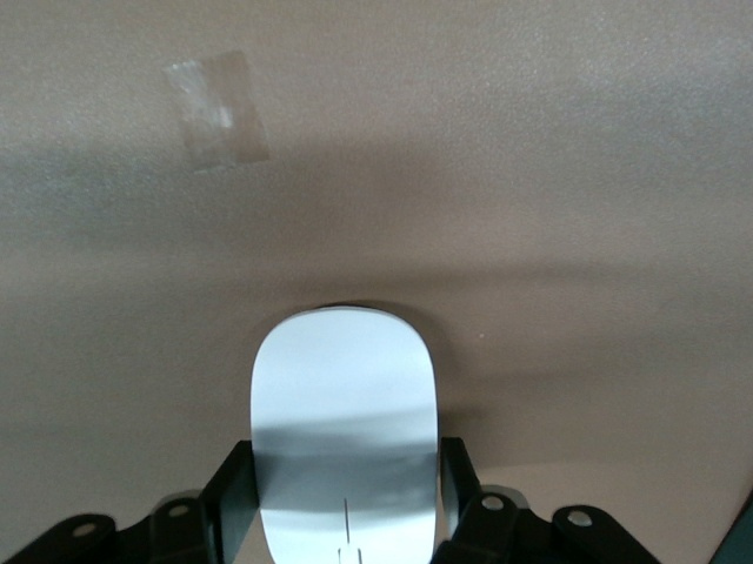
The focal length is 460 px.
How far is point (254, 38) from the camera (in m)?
0.125
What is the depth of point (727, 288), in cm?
14.6
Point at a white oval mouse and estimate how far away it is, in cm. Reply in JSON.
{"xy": [344, 393], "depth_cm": 14.3}
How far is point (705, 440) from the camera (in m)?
0.163
